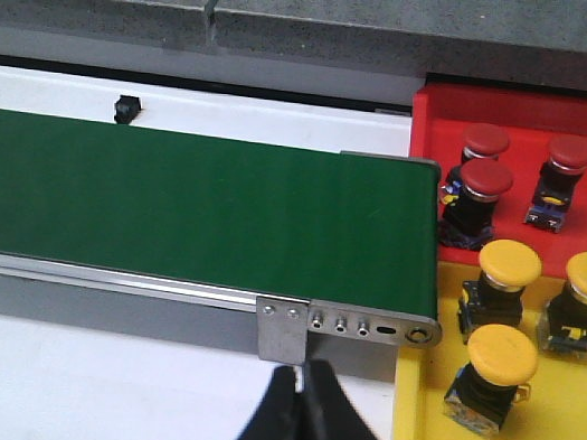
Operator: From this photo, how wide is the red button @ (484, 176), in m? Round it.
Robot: 0.04
